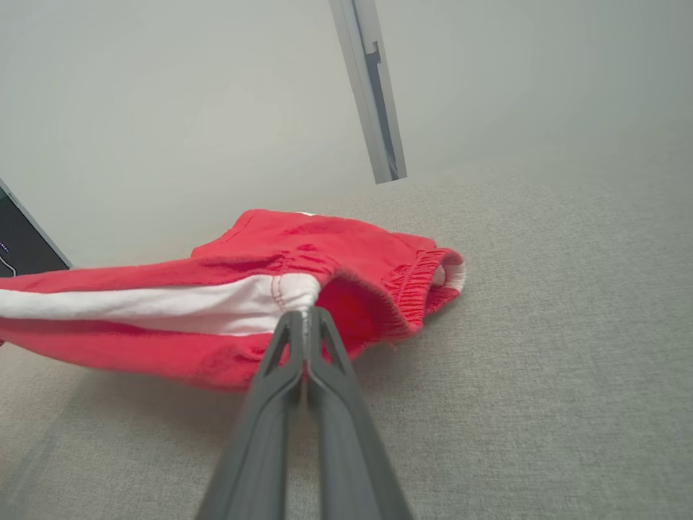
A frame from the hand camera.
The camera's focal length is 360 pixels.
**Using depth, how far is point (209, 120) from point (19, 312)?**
68.6 centimetres

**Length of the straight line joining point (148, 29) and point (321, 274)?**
79.9 centimetres

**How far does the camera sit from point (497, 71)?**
66.9 centimetres

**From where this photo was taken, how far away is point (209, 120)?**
74.8 centimetres

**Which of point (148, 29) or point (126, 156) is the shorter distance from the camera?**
Point (148, 29)

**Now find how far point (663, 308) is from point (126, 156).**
95.5 centimetres

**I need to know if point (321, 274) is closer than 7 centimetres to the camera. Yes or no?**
No

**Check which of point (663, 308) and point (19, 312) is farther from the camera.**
Point (663, 308)

